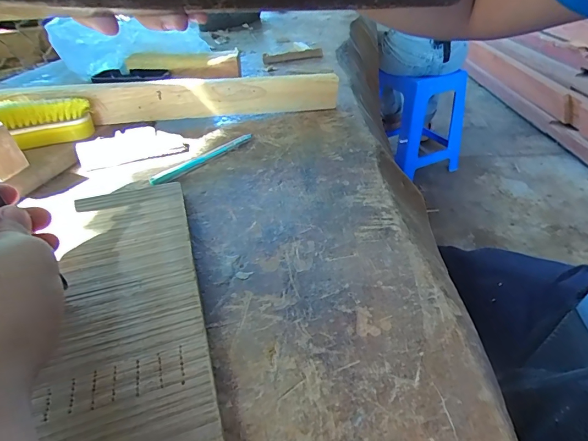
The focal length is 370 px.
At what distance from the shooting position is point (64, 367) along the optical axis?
0.186m

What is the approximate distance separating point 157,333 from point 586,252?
1.489 m

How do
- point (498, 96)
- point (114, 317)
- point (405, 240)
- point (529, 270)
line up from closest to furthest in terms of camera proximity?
point (114, 317) → point (405, 240) → point (529, 270) → point (498, 96)

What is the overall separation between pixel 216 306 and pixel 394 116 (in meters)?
1.618

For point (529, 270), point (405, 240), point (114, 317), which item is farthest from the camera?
point (529, 270)

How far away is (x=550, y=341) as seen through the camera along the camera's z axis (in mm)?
299

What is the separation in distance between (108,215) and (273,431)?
203 millimetres

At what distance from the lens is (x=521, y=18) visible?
0.308 meters

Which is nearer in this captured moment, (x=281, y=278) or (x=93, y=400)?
(x=93, y=400)

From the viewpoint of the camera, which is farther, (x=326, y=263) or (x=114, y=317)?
(x=326, y=263)

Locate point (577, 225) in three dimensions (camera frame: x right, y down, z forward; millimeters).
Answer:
(1020, 17, 1312)

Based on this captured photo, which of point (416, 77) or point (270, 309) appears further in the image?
point (416, 77)

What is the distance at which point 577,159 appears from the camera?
5.313 feet

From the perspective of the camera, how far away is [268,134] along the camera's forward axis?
436 millimetres

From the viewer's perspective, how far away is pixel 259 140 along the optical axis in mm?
425

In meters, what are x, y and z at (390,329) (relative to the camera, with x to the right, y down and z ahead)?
(0.056, 0.063, 0.215)

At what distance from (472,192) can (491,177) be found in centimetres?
16.2

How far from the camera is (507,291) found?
0.424 m

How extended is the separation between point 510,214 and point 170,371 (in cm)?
151.6

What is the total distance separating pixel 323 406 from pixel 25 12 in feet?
0.813

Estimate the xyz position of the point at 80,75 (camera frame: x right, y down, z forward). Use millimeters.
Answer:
(-337, -229, 592)

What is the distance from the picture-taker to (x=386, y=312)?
22.5 centimetres

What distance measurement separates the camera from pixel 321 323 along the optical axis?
22.0 centimetres
